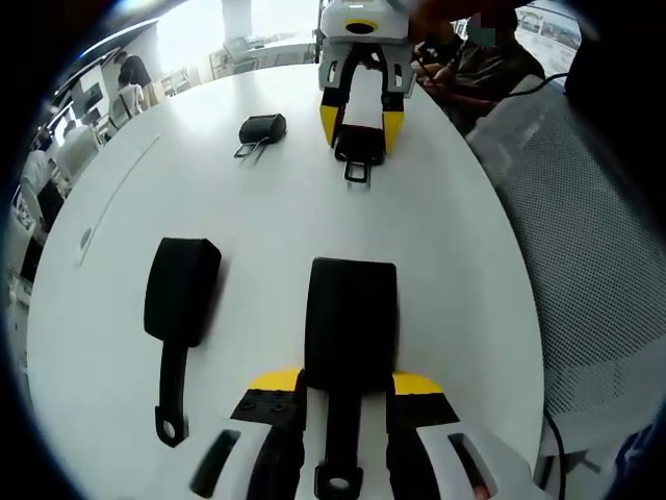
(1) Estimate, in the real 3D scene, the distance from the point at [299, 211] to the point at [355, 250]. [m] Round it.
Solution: 0.06 metres.
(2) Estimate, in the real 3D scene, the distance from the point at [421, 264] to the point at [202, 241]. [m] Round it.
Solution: 0.15 metres.
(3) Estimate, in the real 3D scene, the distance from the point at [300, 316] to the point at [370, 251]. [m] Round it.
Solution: 0.07 metres.
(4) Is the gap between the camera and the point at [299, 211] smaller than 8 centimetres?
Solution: No.
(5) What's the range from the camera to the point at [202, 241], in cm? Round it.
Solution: 12 centimetres.
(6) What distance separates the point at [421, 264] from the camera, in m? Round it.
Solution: 0.15 metres.
